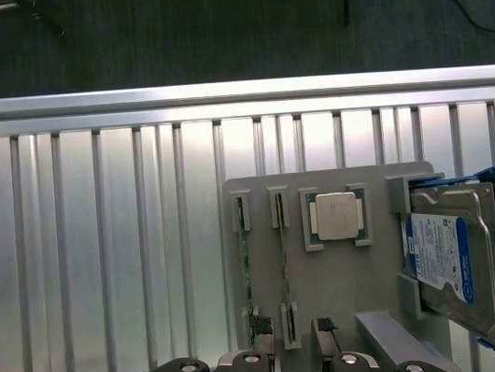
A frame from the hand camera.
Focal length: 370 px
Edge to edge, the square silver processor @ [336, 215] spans four centimetres.
